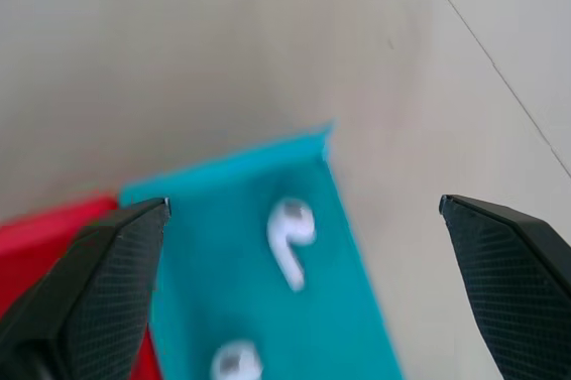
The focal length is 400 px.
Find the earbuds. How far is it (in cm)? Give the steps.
Pixel: (290, 241)
Endpoints: (291, 198), (291, 287)
Apparent span = 287 - 198 = 89 px
True span ≈ 3.7 cm
Distance from the camera = focal length × true span / apparent span = 400 × 3.7 / 89 = 16.6 cm
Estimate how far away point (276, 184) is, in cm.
17.3
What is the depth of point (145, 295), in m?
0.086
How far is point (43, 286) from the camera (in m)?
0.061
